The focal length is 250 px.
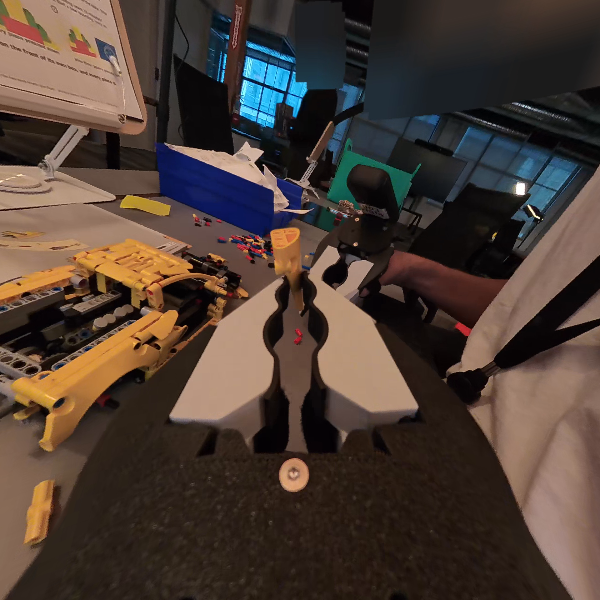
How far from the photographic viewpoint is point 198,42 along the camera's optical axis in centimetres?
446.9

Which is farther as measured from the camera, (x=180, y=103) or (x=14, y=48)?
(x=180, y=103)

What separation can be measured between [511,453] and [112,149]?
107.12 inches

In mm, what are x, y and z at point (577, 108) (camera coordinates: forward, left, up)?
(3673, -4056, 2798)

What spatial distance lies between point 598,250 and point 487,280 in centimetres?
20.7

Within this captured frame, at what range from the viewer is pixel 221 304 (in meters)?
0.26

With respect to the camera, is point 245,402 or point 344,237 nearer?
point 245,402

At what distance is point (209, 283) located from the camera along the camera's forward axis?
0.26m

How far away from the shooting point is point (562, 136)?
4806 millimetres

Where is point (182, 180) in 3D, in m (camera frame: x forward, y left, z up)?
(0.545, 0.254, 0.258)

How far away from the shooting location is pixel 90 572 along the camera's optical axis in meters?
0.04

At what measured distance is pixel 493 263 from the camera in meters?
3.00

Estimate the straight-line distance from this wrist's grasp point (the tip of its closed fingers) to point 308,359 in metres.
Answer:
0.15

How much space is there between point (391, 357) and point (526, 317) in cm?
23.3

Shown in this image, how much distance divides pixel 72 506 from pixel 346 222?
0.35 metres

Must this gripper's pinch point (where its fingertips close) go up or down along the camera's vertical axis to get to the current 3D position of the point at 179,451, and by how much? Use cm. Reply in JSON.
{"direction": "down", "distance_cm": 4.9}

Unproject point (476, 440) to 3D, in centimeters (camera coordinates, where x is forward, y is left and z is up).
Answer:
(6.0, -4.2, -3.3)

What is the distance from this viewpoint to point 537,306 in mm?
223

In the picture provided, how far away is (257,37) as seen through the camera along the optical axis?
4.78m

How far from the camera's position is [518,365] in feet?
0.72

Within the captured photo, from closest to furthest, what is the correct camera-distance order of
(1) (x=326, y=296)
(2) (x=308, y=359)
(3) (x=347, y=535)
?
(3) (x=347, y=535)
(1) (x=326, y=296)
(2) (x=308, y=359)

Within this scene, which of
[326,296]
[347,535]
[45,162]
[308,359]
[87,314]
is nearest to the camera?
[347,535]

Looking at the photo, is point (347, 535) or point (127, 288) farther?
point (127, 288)

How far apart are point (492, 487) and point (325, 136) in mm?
1651

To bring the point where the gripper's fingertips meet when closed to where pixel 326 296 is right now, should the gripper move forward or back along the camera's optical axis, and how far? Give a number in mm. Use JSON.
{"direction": "back", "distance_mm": 40}

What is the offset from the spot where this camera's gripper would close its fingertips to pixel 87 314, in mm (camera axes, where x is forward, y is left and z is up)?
(27, 151, -25)
